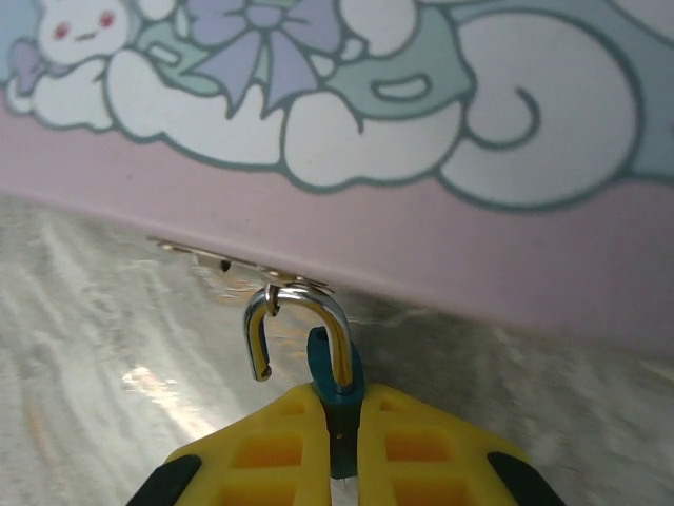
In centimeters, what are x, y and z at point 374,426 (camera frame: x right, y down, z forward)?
(0.6, 3.1, 7.3)

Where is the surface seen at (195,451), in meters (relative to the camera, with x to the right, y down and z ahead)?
(-0.023, 0.032, 0.066)

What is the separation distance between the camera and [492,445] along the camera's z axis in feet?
0.21

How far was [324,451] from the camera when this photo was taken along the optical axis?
6.6cm

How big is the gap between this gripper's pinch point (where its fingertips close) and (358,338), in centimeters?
2.5

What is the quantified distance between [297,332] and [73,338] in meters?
0.07

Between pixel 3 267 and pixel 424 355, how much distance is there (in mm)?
143

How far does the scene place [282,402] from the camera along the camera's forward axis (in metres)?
0.08

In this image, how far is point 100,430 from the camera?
0.411ft

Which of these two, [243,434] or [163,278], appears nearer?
[243,434]

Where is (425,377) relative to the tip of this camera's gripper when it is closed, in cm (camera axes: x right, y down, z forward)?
(2.2, -0.2, 1.7)

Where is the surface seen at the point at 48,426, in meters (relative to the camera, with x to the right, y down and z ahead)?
(-0.091, 0.055, 0.129)

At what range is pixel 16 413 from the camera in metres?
0.13

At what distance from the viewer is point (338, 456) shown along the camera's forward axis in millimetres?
89

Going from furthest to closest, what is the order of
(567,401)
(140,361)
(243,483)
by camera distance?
(140,361)
(567,401)
(243,483)

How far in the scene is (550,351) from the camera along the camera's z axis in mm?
105

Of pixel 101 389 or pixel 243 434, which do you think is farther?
pixel 101 389

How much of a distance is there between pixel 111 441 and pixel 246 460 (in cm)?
7.8

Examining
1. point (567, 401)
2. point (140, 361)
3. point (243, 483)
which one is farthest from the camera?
point (140, 361)

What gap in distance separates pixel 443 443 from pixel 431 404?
39mm

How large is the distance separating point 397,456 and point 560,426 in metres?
0.06

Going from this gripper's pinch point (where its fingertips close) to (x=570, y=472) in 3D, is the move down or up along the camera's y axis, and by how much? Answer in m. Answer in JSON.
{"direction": "down", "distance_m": 0.019}

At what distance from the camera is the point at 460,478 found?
5.9cm

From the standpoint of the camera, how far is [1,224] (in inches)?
5.61

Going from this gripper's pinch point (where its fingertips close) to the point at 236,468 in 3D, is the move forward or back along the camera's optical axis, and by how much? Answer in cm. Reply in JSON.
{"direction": "back", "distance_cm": 3.0}

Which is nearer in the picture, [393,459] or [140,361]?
[393,459]
